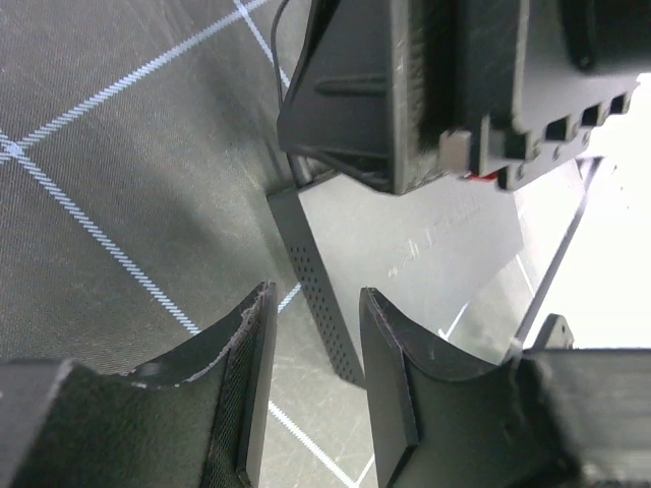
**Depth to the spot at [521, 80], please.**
0.067 m

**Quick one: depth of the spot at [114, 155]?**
0.140 m

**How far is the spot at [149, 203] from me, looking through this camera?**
0.147 m

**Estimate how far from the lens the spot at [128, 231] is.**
0.144 m

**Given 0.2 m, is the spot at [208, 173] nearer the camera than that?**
yes

